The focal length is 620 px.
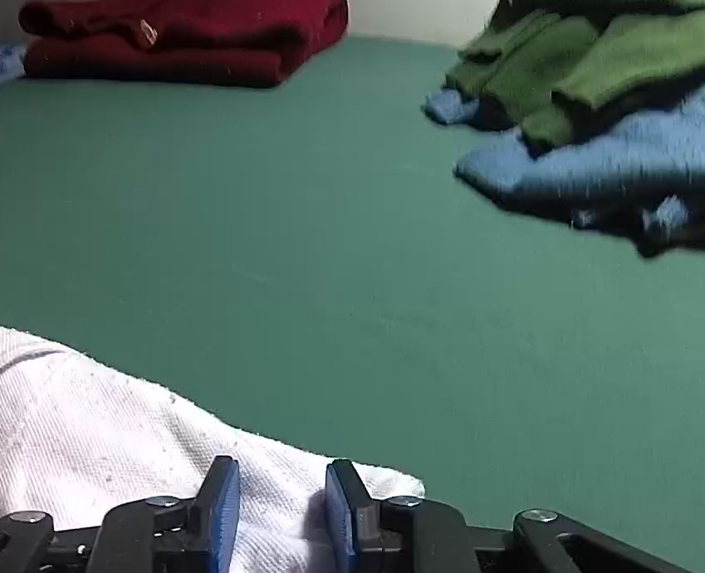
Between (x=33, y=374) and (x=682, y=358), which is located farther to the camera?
(x=682, y=358)

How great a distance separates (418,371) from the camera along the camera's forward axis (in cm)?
23.0

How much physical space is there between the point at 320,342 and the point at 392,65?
0.39 metres

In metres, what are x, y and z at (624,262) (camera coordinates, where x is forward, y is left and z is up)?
(0.296, -0.140, 0.014)

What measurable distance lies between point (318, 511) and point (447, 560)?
56mm

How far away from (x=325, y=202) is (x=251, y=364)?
0.13 metres

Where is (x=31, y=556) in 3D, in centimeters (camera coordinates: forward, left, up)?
(6.7, 4.1, -3.5)

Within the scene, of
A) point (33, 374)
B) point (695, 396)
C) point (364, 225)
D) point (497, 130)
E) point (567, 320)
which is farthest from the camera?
point (497, 130)

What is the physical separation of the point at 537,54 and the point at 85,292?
0.33 meters

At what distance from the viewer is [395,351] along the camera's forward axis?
9.40 inches

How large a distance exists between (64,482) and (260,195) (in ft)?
0.77

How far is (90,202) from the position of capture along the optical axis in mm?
332

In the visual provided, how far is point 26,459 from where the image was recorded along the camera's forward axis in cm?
12.4

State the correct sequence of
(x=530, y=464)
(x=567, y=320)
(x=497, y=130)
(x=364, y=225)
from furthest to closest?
(x=497, y=130), (x=364, y=225), (x=567, y=320), (x=530, y=464)

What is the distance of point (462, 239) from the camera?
30.6 centimetres

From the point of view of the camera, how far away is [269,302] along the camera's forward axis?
260 millimetres

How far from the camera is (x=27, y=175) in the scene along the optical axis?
1.191ft

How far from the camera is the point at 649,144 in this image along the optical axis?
0.31 m

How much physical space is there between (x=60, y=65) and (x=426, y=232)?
41.6cm

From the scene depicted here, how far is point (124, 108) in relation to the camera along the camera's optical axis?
456mm

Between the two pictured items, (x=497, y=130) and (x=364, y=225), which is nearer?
(x=364, y=225)

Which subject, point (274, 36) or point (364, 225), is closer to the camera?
point (364, 225)

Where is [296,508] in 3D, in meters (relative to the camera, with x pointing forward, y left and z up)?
(0.126, 0.011, -0.047)
